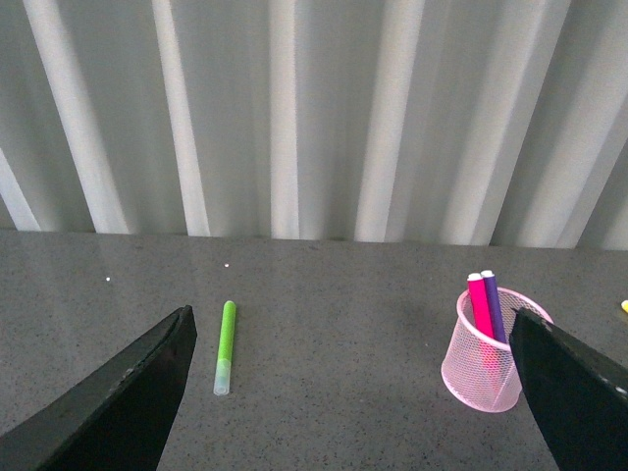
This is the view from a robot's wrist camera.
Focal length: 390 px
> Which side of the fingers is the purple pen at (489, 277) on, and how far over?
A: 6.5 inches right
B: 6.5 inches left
A
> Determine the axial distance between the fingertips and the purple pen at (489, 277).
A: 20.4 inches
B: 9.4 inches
B
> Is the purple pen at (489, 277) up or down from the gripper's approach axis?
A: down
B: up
A
